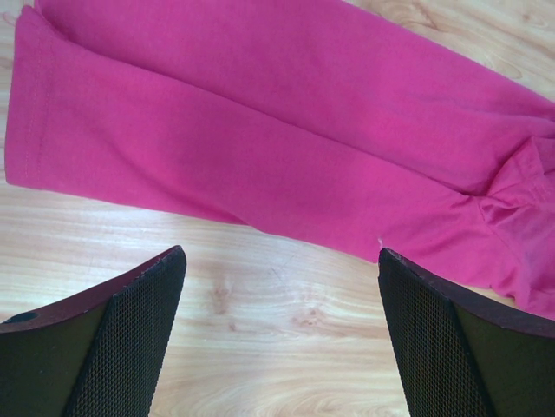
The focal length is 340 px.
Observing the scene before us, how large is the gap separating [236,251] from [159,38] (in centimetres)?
17.7

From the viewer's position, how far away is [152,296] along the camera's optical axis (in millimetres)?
111

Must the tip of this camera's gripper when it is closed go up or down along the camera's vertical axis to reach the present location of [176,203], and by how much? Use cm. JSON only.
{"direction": "up", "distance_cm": 2.6}

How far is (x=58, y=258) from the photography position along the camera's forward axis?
0.857 ft

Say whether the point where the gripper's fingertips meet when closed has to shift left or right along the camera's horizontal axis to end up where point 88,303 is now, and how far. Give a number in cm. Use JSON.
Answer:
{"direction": "left", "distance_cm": 4.8}

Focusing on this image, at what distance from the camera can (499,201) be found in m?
0.327

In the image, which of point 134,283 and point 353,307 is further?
point 353,307

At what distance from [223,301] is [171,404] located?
0.359 feet

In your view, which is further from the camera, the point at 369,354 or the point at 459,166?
the point at 369,354

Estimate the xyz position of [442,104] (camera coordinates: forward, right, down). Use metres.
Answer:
(0.314, 0.149, -0.099)

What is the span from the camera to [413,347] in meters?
0.108

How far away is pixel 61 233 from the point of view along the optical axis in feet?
0.848

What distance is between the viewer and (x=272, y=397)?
0.337 m

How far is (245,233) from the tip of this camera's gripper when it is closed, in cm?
15.2

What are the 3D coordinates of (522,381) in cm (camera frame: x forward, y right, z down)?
(6.0, 4.3, 3.0)

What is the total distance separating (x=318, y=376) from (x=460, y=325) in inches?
11.89

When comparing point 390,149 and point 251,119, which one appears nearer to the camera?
point 251,119

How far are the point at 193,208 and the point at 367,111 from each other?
0.172 meters

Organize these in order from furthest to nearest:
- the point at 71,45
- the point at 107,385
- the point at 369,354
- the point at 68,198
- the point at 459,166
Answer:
the point at 369,354
the point at 459,166
the point at 68,198
the point at 71,45
the point at 107,385

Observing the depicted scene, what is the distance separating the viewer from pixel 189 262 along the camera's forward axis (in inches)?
11.37

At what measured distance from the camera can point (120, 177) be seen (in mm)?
256

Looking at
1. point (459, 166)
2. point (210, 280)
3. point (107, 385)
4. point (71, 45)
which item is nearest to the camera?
point (107, 385)

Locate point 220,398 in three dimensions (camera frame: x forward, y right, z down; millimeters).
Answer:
(322, -60, 179)

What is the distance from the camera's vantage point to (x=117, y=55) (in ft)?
0.790

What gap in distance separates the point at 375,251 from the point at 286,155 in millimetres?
122

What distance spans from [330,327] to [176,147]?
0.735 ft

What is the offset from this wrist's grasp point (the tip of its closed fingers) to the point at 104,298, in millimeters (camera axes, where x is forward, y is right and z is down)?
(-62, -45, 2)
